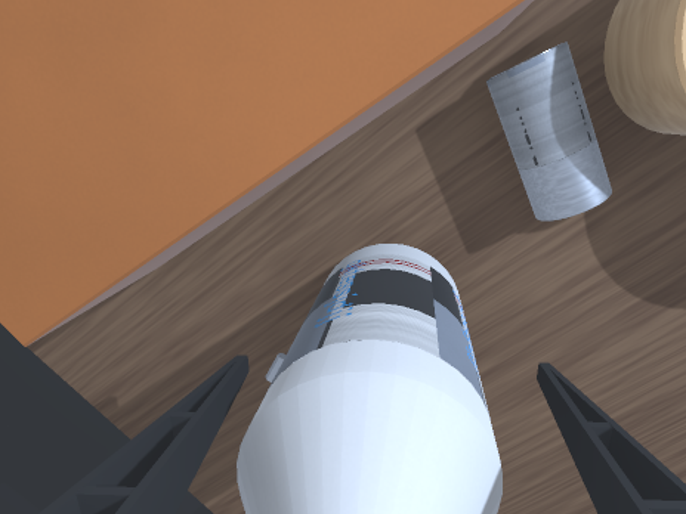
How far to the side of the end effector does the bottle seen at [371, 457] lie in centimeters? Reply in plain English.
It's 0.3 centimeters to the left.
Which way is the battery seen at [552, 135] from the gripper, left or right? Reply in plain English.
Right, no doubt.
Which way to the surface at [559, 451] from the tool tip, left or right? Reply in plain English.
It's right for the surface at [559, 451].
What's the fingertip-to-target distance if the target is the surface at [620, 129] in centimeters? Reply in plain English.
11.9 centimeters in a straight line.
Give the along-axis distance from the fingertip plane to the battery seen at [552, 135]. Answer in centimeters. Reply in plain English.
4.0 centimeters in the pointing direction.
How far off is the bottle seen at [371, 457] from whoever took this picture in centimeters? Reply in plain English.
Maybe 8.0 centimeters.
